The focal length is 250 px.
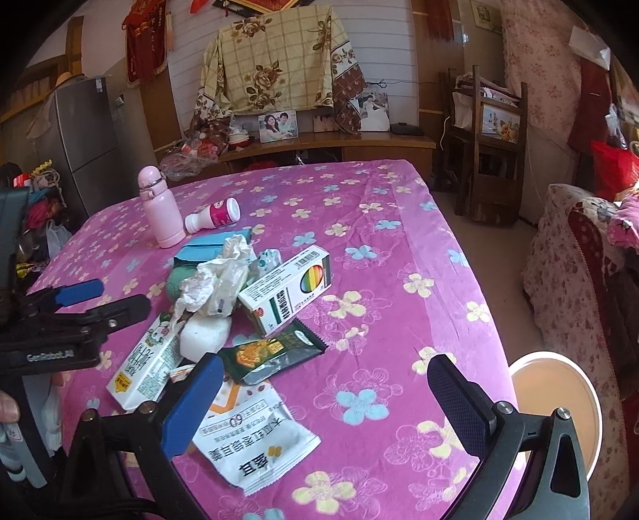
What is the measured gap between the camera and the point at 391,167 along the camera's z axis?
612 millimetres

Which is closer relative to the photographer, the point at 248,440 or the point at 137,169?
the point at 248,440

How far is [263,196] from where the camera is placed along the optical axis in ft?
1.771

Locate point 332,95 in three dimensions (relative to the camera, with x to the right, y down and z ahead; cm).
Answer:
(4.9, -103.5, 107.6)

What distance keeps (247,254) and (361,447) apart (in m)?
0.200

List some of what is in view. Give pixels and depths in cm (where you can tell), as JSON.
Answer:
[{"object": "round bin", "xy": [559, 392]}, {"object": "milk carton", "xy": [145, 359], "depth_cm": 18.8}, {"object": "purple flowered table", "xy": [391, 223], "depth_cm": 39.5}, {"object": "dark green wrapper", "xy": [271, 354], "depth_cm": 19.6}, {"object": "medicine box", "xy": [288, 292], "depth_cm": 24.1}, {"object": "sofa", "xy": [578, 256]}]

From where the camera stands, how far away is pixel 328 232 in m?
0.388

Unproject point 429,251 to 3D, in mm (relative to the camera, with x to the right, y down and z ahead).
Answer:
(153, -45, 329)

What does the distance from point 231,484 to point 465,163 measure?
58.76 inches

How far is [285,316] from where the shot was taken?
255mm

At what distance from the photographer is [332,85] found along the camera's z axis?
1.039 meters

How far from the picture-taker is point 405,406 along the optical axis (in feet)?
0.591

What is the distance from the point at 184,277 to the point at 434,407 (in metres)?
0.299

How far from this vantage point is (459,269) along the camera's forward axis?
29.8 cm

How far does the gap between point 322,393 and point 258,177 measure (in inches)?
25.74

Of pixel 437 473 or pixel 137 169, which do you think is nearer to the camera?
pixel 437 473

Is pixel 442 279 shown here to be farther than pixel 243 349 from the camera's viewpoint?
Yes

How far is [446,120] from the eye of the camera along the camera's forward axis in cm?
117.9
